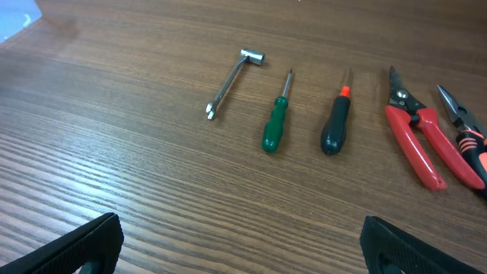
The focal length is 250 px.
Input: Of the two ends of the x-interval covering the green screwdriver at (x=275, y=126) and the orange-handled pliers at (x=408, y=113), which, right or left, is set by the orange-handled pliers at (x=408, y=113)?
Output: Right
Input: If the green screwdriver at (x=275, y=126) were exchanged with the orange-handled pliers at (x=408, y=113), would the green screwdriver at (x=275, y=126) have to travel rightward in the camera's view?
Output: Yes
